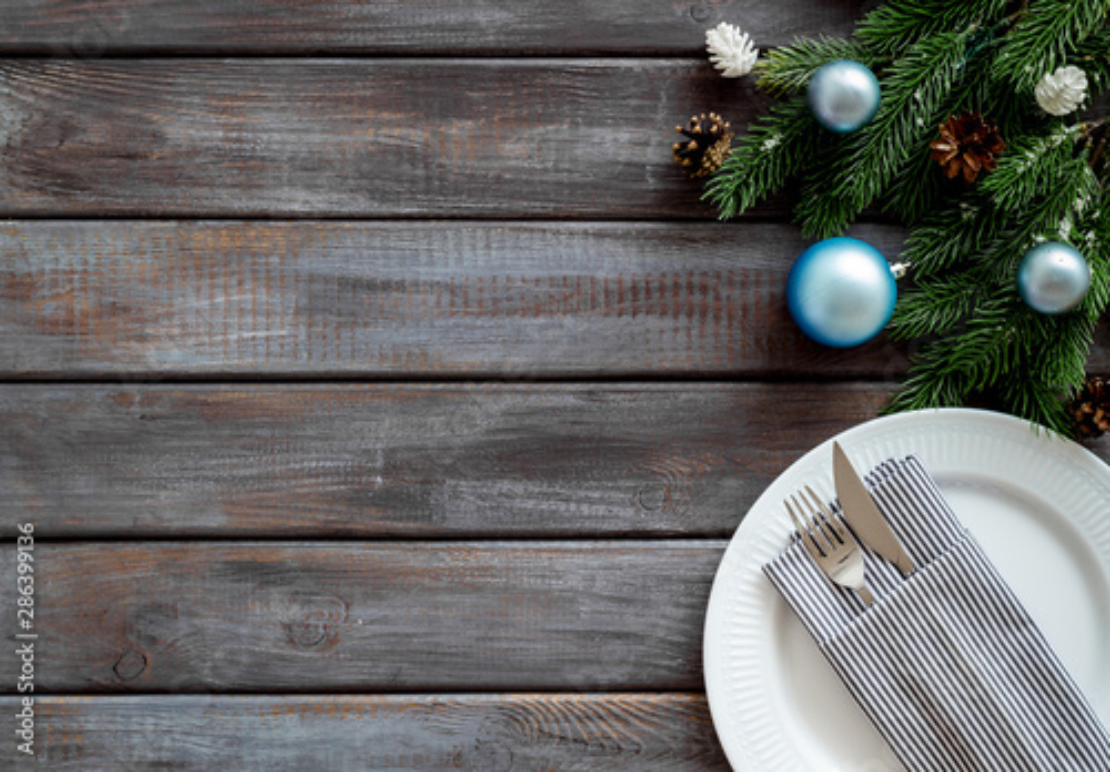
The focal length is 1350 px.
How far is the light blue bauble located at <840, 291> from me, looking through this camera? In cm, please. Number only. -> 72.7
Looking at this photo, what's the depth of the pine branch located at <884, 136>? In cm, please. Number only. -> 75.6
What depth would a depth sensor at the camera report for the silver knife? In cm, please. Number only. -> 74.4
